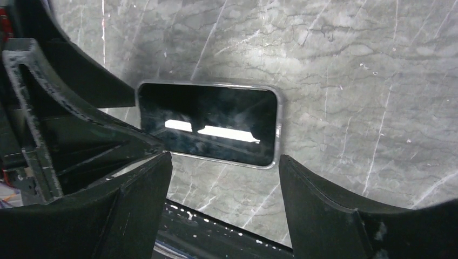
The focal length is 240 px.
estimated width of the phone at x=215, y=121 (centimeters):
7.6
